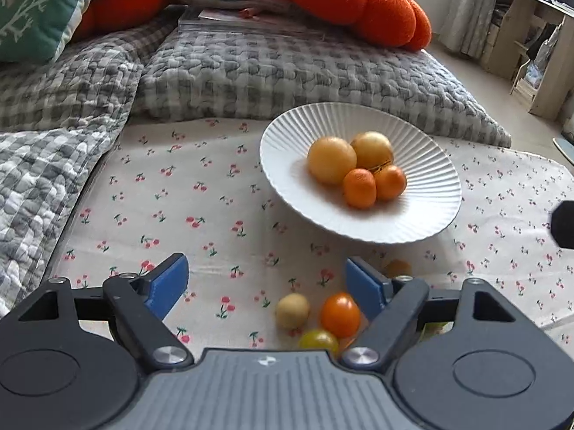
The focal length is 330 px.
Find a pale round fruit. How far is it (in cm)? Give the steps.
Location: (331, 156)
Opposite edges: (314, 177), (346, 141)
Apparent size = √((346 - 314)² + (177 - 141)²) = 48 px
Actual size ≈ 4.8 cm
Distance = focal length · actual size / apparent size = 330 · 4.8 / 48 = 33.0 cm
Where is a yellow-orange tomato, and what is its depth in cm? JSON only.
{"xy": [340, 315], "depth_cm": 21.5}
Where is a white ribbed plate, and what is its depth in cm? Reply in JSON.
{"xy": [430, 201], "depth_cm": 29.6}
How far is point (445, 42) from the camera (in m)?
1.934
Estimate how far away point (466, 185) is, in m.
0.365
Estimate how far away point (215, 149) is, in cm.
36.4
